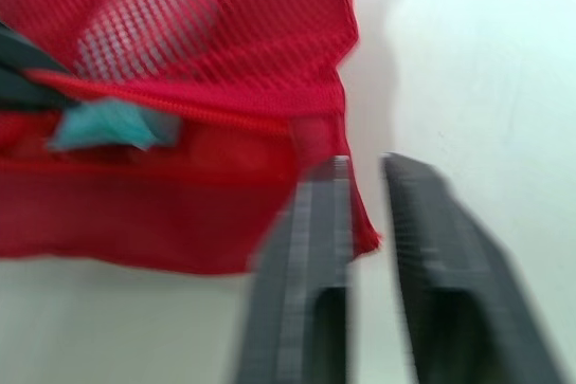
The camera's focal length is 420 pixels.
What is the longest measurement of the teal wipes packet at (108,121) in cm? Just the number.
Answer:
4.6
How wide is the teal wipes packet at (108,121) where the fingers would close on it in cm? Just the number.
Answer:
1.7
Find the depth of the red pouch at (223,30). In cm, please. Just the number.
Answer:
15.8
